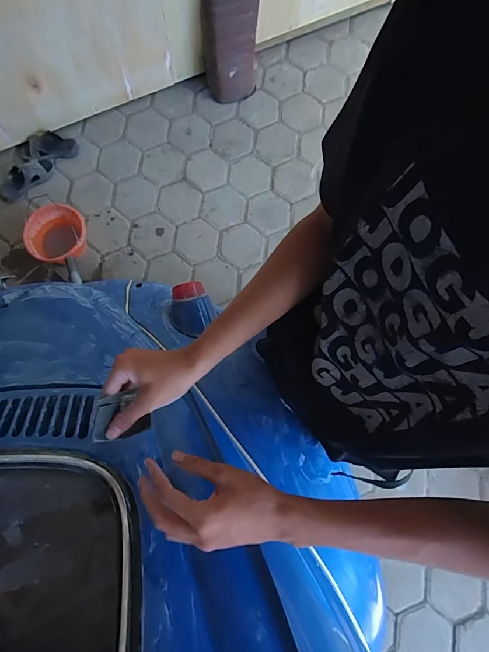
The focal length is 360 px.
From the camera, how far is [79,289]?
0.985m

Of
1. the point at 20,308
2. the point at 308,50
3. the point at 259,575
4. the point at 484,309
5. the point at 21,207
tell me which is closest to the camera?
the point at 484,309

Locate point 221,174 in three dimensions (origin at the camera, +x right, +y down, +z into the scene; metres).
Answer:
(-0.108, -0.664, 1.613)

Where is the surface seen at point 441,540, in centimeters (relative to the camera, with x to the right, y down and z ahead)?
(17.6, 19.5, 32.7)

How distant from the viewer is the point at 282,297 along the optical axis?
43.5 cm

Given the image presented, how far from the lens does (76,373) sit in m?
0.569

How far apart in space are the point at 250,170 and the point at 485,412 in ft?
5.139

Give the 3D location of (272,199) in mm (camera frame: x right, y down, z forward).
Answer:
(118, -552, 1617)

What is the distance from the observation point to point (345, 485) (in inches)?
28.64

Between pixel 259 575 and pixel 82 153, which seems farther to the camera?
pixel 82 153

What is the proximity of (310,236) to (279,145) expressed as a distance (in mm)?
1403

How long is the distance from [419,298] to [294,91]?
1744mm

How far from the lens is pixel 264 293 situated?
427mm

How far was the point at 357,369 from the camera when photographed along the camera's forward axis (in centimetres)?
38.9

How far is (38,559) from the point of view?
580 mm

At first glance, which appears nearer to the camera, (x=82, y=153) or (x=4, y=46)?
(x=4, y=46)

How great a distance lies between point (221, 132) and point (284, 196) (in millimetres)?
413

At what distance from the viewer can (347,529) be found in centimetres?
32.9

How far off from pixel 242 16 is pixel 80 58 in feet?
2.099

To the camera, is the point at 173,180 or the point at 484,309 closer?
the point at 484,309

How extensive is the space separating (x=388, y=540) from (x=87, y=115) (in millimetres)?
1938

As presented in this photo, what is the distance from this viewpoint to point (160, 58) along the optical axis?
1.532 m

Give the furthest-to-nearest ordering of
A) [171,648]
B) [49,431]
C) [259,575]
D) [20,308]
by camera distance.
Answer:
[20,308]
[49,431]
[259,575]
[171,648]
